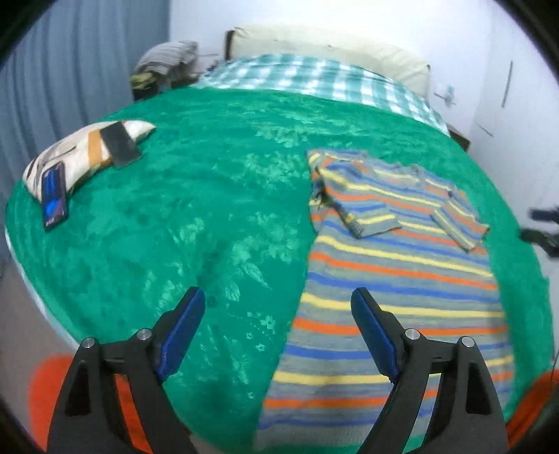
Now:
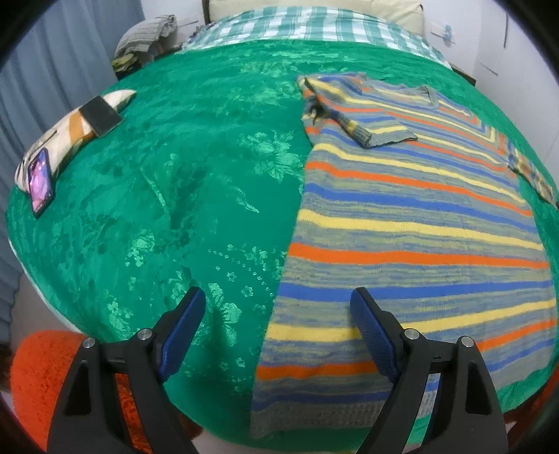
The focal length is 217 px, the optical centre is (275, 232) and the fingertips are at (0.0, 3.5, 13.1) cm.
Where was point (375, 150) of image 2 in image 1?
[365, 240]
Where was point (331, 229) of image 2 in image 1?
[324, 309]
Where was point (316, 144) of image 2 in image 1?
[319, 234]
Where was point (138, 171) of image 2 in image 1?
[164, 226]
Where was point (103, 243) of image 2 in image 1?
[133, 290]
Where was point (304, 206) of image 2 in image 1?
[306, 290]
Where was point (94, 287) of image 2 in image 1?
[124, 327]
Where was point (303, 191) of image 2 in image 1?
[306, 278]
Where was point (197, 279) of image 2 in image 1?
[222, 334]
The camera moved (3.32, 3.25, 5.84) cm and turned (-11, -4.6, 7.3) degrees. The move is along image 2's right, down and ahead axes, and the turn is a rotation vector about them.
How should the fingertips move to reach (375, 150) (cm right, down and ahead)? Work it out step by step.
Same point in image 1: (365, 240)
Lens distortion: too large to triangulate
Depth by eye ≈ 21.0 cm
Right of the camera ≈ 11.2 cm
Down from the camera ≈ -9.1 cm
From the fingertips = (right, down, depth) - fingertips = (11.2, -9.1, 21.0) - (0.0, 3.5, 13.1) = (11.2, -12.6, 7.9) cm
Between the fingers? no
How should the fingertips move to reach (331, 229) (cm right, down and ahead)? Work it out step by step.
Same point in image 1: (324, 309)
Lens distortion: too large to triangulate
Depth by eye ≈ 16.0 cm
Right of the camera = (x - centre x) · depth / focal length = (331 - 275) · 16.0 / 217 = 4.1 cm
Down from the camera = (y - centre y) · depth / focal length = (229 - 232) · 16.0 / 217 = -0.2 cm
From the fingertips = (right, down, depth) - fingertips = (4.1, -0.2, 16.0) - (0.0, 3.5, 13.1) = (4.1, -3.7, 2.9) cm
Between the fingers? no
